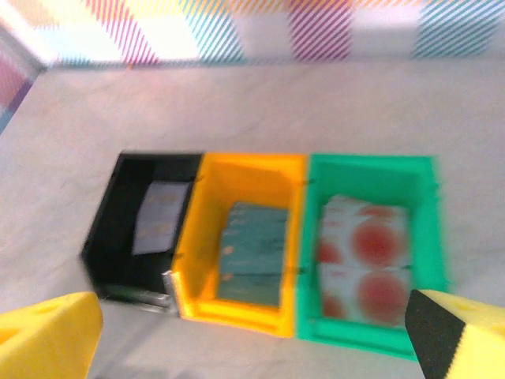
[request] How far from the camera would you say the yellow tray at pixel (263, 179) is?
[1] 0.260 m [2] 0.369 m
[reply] 2
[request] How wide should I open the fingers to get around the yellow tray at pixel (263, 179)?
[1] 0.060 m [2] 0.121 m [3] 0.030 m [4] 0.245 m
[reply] 2
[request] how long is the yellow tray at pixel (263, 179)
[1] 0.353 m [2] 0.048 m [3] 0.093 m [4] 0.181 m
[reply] 4
